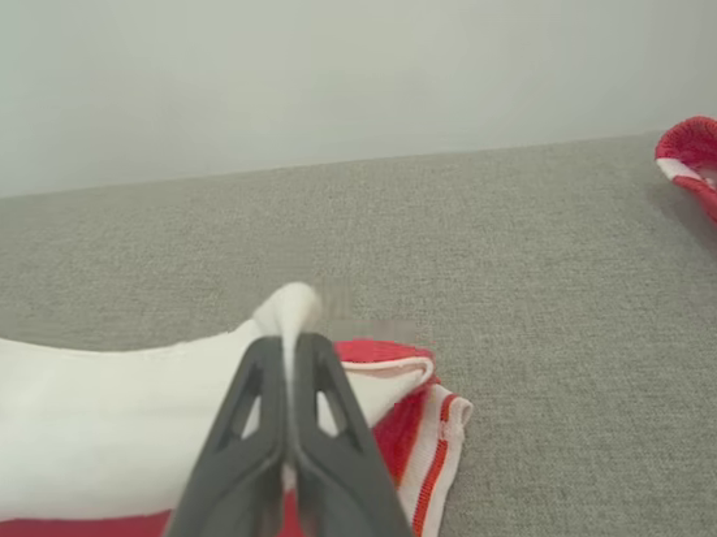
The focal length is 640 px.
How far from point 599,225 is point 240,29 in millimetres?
357

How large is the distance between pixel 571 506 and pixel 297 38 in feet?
1.499

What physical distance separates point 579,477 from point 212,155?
481 millimetres

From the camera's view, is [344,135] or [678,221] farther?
[344,135]

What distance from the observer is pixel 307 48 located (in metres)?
0.547

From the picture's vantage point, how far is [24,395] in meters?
0.151

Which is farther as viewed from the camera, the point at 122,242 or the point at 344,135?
the point at 344,135

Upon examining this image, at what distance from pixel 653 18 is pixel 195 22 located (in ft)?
1.194

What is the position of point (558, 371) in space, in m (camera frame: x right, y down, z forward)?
(0.072, 0.037, 0.232)

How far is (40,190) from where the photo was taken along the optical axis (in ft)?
2.025

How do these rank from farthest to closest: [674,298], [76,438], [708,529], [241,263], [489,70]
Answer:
[489,70] → [241,263] → [674,298] → [708,529] → [76,438]

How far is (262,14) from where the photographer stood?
1.753ft

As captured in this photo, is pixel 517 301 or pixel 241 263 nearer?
pixel 517 301

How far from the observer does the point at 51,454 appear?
5.62 inches

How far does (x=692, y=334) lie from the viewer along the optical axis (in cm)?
24.3

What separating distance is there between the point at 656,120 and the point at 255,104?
342mm

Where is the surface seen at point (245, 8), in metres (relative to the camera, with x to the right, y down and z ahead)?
(-0.093, -0.210, 0.531)

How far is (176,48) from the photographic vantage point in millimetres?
548

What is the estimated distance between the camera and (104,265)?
1.062 ft

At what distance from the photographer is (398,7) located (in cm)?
52.9

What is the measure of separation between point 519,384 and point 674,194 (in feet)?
0.554

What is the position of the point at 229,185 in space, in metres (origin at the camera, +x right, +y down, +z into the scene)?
(-0.083, -0.053, 0.408)

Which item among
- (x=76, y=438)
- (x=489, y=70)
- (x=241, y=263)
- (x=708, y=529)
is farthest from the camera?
(x=489, y=70)
